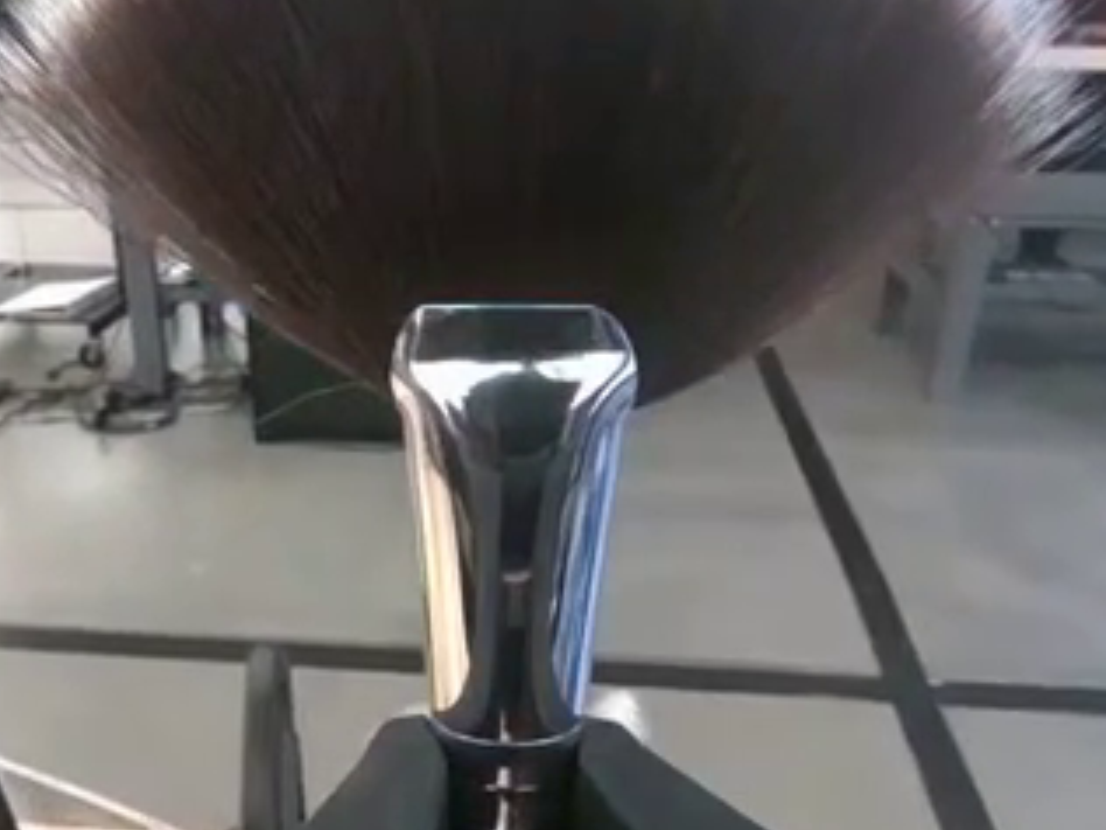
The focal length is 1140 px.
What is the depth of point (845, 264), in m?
0.10
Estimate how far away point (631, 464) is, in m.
2.59
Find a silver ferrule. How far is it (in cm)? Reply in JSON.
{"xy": [512, 369], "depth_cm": 8.7}
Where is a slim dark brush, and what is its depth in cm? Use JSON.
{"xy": [638, 120], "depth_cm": 8.9}
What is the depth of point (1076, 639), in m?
1.94
